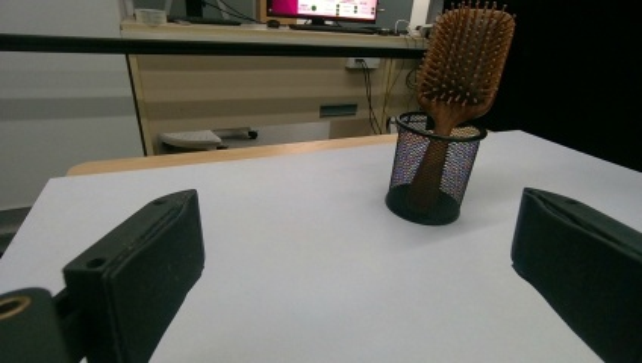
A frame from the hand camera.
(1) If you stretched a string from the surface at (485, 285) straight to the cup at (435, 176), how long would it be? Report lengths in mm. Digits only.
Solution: 107
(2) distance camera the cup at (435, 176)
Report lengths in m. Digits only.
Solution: 0.319
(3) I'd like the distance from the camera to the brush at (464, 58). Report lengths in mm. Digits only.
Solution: 334
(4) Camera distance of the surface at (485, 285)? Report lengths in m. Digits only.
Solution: 0.265
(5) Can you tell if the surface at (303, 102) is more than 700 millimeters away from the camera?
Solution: yep
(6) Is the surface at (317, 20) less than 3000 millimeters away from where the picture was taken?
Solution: yep
